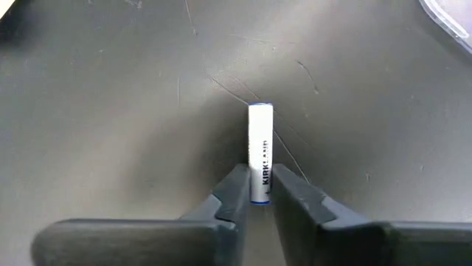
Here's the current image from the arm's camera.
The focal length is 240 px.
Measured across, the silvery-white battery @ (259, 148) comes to 0.4 inches.
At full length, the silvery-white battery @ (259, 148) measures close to 1.7 inches.
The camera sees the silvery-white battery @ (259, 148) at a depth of 3.9 inches.
